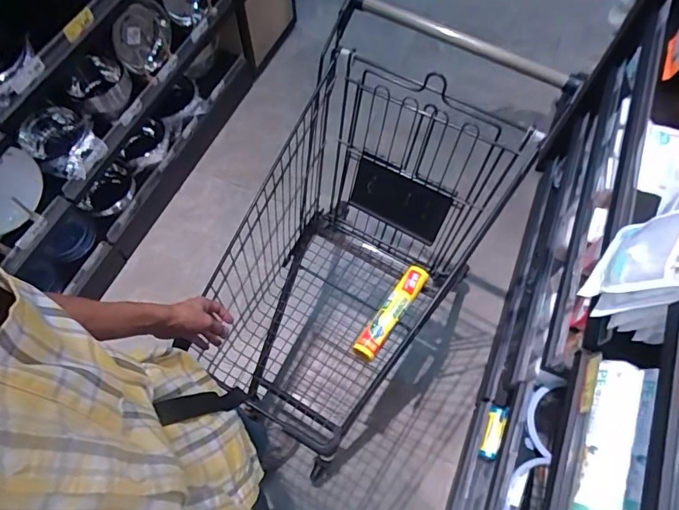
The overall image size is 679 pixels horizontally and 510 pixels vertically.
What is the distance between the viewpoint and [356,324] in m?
1.083

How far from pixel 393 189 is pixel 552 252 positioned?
0.532m

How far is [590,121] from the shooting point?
141.5cm

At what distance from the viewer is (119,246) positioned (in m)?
1.547

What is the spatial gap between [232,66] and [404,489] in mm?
1531

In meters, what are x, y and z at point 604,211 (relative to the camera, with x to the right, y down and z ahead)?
(0.600, -0.099, 1.047)

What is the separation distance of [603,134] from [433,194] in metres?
0.519

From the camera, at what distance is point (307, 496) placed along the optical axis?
132.7 centimetres

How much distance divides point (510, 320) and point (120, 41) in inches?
55.56

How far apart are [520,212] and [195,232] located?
3.921ft

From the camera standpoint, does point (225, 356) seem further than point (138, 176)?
No

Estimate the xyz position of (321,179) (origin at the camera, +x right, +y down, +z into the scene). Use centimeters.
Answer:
(-4.6, -19.2, 117.5)

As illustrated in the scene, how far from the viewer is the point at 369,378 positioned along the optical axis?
996mm

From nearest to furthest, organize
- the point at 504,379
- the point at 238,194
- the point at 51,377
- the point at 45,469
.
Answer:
1. the point at 45,469
2. the point at 51,377
3. the point at 504,379
4. the point at 238,194

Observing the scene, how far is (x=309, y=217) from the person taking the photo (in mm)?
1183

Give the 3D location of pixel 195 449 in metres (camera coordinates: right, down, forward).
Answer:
(-0.143, 0.193, 0.458)

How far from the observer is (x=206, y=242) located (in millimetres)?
1633

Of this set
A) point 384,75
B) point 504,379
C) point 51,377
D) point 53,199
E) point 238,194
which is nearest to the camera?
point 51,377

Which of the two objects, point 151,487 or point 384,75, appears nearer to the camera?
point 151,487

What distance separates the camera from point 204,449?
46.8cm

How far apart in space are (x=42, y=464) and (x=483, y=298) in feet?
4.953

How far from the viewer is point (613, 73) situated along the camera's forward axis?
4.266 feet

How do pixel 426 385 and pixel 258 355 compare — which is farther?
pixel 426 385
